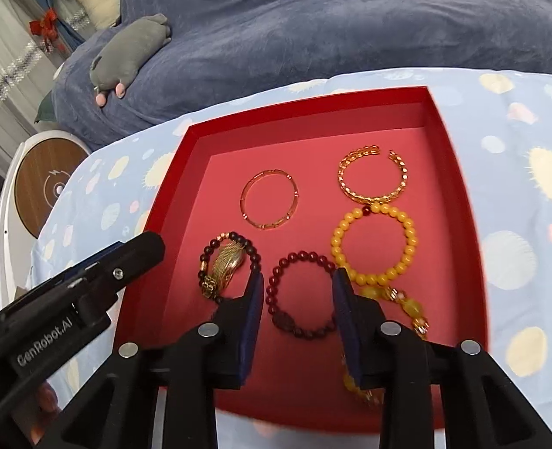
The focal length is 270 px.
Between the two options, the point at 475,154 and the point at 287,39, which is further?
the point at 287,39

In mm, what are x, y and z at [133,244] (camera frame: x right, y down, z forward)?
(-73, 11, 125)

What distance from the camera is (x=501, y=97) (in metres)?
0.20

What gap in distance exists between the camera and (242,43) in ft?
2.10

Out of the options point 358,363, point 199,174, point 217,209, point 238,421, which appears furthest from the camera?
point 199,174

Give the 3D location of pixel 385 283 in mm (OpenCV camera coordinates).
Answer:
(71, 39, 163)

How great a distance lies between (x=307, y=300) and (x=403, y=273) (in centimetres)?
6.8

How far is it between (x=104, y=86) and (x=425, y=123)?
1.12 meters

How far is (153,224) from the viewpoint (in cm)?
21.9

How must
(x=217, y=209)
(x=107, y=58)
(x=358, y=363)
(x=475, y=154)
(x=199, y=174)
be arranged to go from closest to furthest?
(x=358, y=363)
(x=475, y=154)
(x=217, y=209)
(x=199, y=174)
(x=107, y=58)

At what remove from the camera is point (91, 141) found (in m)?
0.96

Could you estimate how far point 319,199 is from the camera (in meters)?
0.22

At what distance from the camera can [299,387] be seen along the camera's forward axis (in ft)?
0.50

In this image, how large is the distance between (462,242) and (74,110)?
4.292 ft

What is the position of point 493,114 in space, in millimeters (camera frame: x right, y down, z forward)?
(221, -110, 192)

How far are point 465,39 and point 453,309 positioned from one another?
2.365 ft

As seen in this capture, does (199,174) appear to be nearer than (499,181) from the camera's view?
No

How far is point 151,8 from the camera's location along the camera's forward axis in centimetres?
92.6

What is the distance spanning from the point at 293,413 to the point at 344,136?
23.4 cm

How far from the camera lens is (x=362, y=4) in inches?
20.41

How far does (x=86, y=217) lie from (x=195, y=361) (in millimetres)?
422

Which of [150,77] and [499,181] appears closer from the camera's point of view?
[499,181]

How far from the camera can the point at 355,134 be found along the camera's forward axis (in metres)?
0.24
